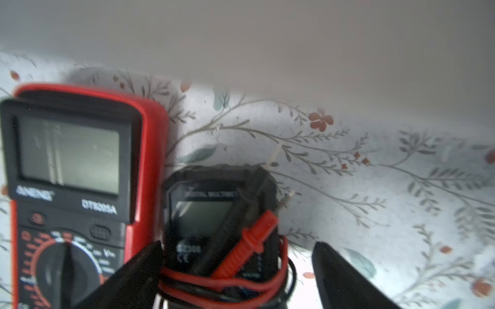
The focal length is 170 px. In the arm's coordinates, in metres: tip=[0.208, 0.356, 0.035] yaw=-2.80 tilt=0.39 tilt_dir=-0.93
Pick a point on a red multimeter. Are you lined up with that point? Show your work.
Red multimeter: at (85, 138)
Going straight down, the gripper lands at: (241, 250)
Error right in the picture ≈ -0.086 m
Error up in the picture ≈ 0.056 m
Picture right, in the arm's axes = (cos(yaw), sin(yaw)) = (cos(-2.80), sin(-2.80)) = (-0.942, -0.335)
Picture up, in the arm's axes = (-sin(yaw), cos(yaw)) = (0.335, -0.942)
Move = error right × picture right + error up × picture up = -0.086 × (-0.942, -0.335) + 0.056 × (0.335, -0.942) = (0.100, -0.024) m
Target = tip + move = (0.208, 0.356) + (0.100, -0.024) = (0.308, 0.332) m
Distance to move = √(0.100² + (-0.024)²) = 0.103 m
Lined up (within 0.02 m)? 0.103 ≥ 0.02, so no
